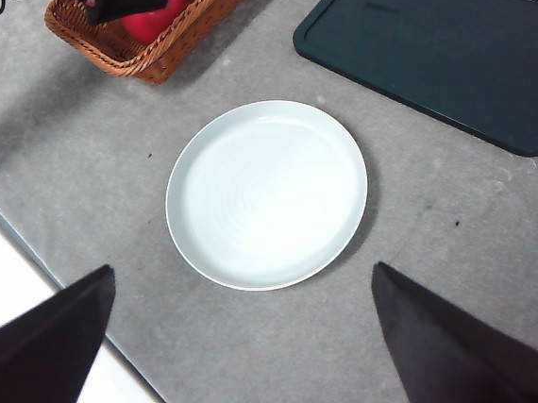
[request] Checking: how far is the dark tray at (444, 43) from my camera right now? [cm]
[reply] 40.9cm
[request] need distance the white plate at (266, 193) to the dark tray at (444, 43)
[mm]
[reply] 223mm
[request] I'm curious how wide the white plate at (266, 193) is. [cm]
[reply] 18.5cm
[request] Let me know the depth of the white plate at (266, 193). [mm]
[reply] 395mm
